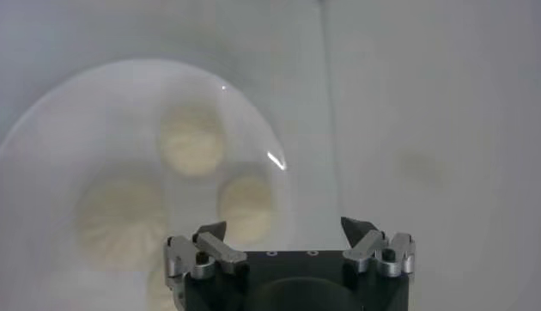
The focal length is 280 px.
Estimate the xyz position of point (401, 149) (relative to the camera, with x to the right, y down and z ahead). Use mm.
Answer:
(209, -9, 449)

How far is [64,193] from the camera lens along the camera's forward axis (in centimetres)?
24.7

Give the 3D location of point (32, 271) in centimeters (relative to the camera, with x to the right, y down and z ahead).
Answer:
(-19.0, 9.2, 22.4)

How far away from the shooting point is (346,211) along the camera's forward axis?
51.1 cm

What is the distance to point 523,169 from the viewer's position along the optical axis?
1.128ft

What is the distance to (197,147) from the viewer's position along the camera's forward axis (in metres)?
0.348

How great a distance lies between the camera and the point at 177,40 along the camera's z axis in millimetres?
365

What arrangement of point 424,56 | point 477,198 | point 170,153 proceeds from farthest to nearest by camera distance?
point 424,56 > point 477,198 > point 170,153

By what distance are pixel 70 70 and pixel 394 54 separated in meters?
0.448

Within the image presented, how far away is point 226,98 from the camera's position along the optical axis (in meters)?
0.386

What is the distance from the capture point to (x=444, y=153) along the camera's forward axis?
406 mm

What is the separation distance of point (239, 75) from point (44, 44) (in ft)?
0.776

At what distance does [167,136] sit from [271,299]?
0.796ft

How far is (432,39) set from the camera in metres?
0.429

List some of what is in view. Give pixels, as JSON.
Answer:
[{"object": "steamed baozi", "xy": [160, 289]}]

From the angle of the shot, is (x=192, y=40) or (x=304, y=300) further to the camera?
(x=192, y=40)

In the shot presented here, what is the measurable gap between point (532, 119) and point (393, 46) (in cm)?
21.9
